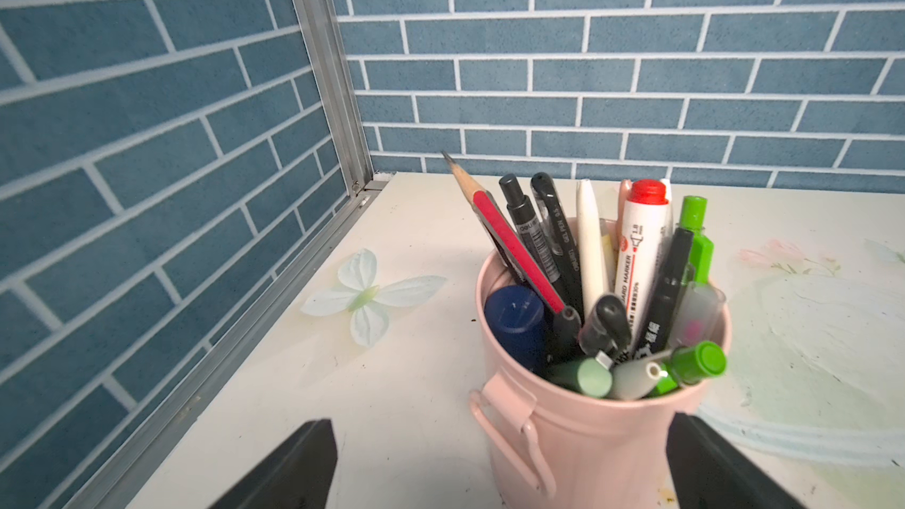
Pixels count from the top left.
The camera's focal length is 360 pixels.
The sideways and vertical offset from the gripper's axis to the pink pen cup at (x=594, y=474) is 34 mm to the right and 46 mm down.
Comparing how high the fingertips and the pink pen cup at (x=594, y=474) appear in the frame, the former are higher.
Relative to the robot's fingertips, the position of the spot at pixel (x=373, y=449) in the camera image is lower.
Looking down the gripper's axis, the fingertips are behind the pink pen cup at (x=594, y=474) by 14 mm.
